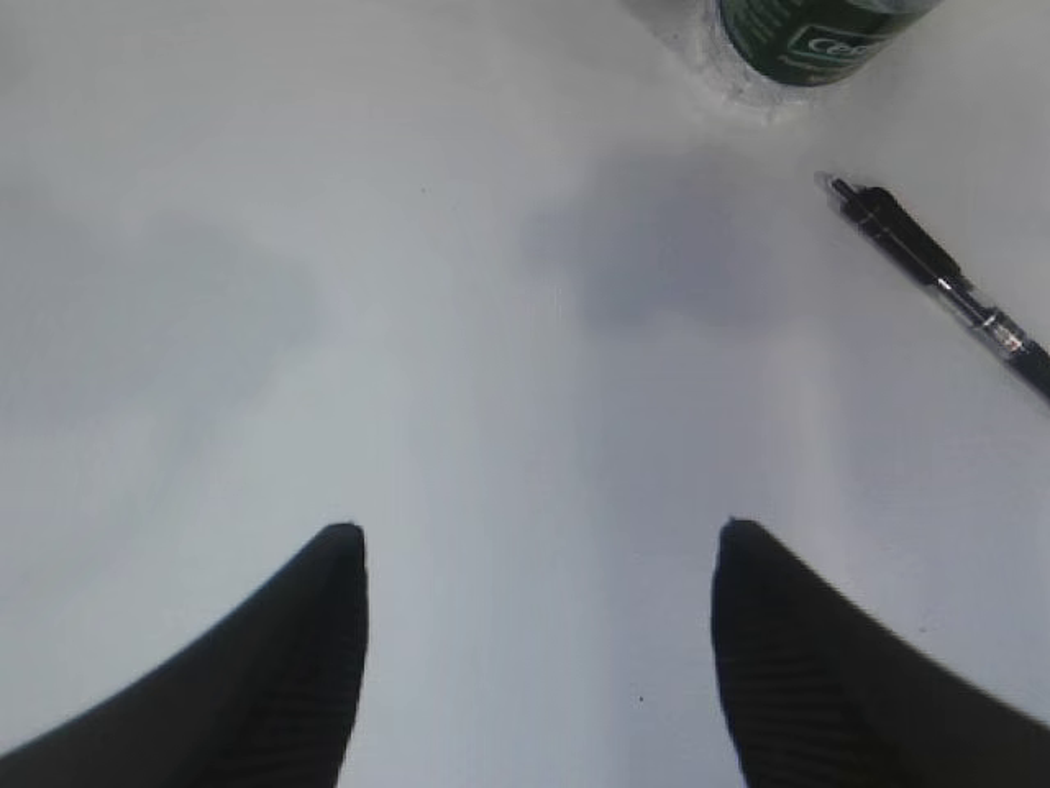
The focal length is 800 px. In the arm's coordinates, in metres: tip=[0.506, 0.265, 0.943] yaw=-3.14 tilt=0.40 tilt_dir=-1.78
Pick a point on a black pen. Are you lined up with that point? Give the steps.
Black pen: pixel (870, 206)
Spot straight below the gripper: (491, 468)
Offset right in the picture: about 0.137 m
Offset up in the picture: about 0.097 m
Picture right, in the arm's axes = (cos(yaw), sin(yaw)) = (cos(-3.14), sin(-3.14)) = (-1.000, -0.002)
Picture up, in the arm's axes = (-sin(yaw), cos(yaw)) = (0.002, -1.000)
Move = offset right * picture right + offset up * picture up = 0.137 * (-1.000, -0.002) + 0.097 * (0.002, -1.000) = (-0.137, -0.097) m
New position = tip + move = (0.506, 0.265) + (-0.137, -0.097) = (0.369, 0.168) m
Distance to move = sqrt((-0.137)^2 + (-0.097)^2) = 0.168 m
Lined up (within 0.02 m)? 0.168 >= 0.02, so no
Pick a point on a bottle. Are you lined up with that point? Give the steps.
Bottle: pixel (799, 41)
Spot straight below the gripper: (491, 468)
Offset right in the picture: about 0.094 m
Offset up in the picture: about 0.139 m
Picture right, in the arm's axes = (cos(yaw), sin(yaw)) = (cos(-3.14), sin(-3.14)) = (-1.000, -0.002)
Picture up, in the arm's axes = (-sin(yaw), cos(yaw)) = (0.002, -1.000)
Move = offset right * picture right + offset up * picture up = 0.094 * (-1.000, -0.002) + 0.139 * (0.002, -1.000) = (-0.094, -0.139) m
New position = tip + move = (0.506, 0.265) + (-0.094, -0.139) = (0.412, 0.126) m
Distance to move = sqrt((-0.094)^2 + (-0.139)^2) = 0.168 m
Lined up (within 0.02 m)? 0.168 >= 0.02, so no
